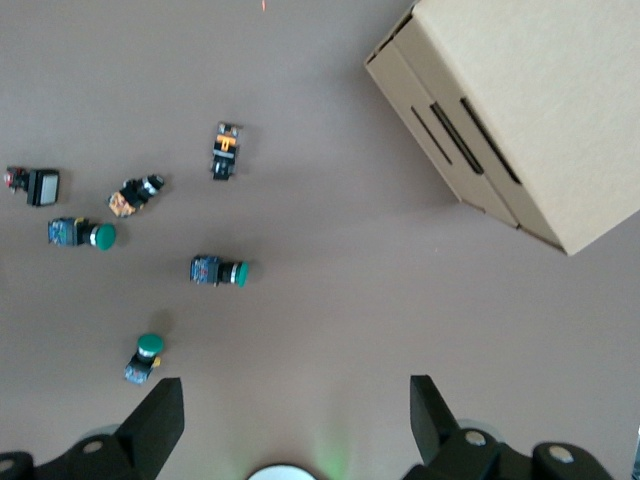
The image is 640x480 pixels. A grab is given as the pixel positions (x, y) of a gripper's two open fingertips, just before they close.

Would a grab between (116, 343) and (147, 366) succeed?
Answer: No

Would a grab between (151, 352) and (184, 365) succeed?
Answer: No

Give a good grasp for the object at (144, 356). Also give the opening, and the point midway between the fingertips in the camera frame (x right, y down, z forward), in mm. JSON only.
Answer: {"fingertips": [[127, 347], [168, 356]], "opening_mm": 65, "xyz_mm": [-279, 177, 615]}

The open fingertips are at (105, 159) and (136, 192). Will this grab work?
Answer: No

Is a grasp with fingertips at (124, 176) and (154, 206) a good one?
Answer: Yes

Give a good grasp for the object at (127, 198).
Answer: [[124, 175], [154, 207]]

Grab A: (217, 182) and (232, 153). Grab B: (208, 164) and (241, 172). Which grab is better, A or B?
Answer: B

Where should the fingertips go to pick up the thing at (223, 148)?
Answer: [[209, 149], [246, 155]]

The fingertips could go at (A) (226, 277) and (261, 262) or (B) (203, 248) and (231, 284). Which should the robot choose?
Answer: B

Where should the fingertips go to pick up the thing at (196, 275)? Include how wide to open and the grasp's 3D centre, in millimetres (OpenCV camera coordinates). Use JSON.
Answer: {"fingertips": [[222, 243], [223, 289]], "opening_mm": 74, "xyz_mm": [-149, 38, 580]}

